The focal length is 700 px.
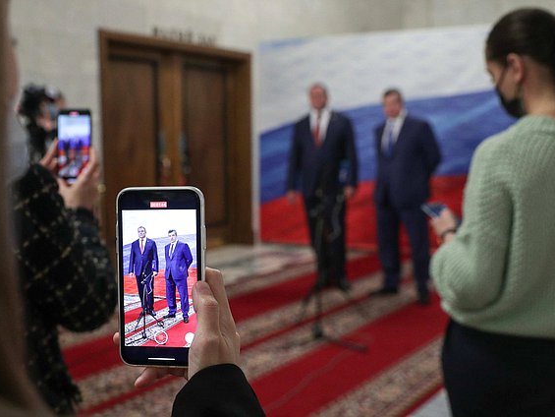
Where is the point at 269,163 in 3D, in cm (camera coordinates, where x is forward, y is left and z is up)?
(797, 9, 51)

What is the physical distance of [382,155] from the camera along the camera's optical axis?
552 cm

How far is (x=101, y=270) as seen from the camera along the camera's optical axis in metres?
1.30

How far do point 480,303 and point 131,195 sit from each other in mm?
808

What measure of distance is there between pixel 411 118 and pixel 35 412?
510cm

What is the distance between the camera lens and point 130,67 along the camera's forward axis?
656cm

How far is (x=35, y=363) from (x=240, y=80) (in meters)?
6.96

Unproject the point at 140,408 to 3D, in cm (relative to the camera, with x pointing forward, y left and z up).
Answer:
(316, 61, -90)

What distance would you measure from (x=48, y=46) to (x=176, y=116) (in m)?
1.83

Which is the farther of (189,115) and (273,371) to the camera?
(189,115)

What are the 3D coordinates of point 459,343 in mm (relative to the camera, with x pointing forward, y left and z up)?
(1466, -379, -282)

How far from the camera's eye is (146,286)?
30.6 inches

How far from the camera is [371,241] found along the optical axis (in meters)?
7.55

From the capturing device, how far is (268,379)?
357 cm

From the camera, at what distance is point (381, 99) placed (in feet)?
24.6

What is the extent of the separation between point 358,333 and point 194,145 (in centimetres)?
358

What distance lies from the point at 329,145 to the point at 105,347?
2729 millimetres

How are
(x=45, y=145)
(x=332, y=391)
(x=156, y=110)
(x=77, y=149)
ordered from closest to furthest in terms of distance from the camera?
(x=77, y=149) → (x=45, y=145) → (x=332, y=391) → (x=156, y=110)

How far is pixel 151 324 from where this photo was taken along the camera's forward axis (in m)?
0.79

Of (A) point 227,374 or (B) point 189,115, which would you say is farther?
(B) point 189,115

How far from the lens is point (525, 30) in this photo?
1.38m

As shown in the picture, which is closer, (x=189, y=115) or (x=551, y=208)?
(x=551, y=208)

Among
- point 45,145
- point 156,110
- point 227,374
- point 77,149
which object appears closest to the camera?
point 227,374
